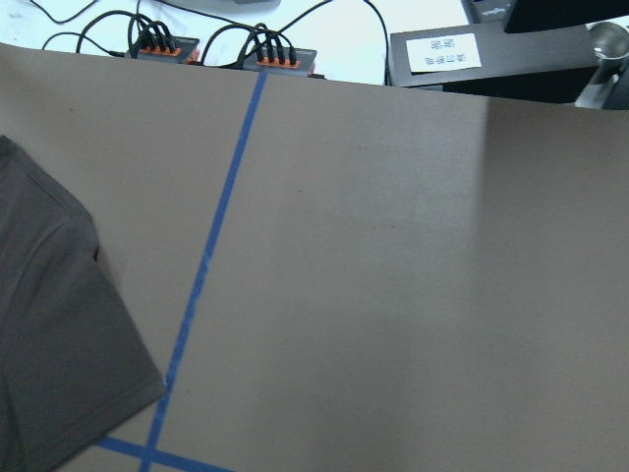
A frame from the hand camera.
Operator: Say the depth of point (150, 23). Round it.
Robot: Around 24 inches
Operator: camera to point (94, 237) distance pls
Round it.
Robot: Around 19 inches
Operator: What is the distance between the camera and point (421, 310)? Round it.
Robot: Around 16 inches
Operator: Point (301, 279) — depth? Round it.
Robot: Around 17 inches
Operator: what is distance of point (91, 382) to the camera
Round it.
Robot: Around 16 inches
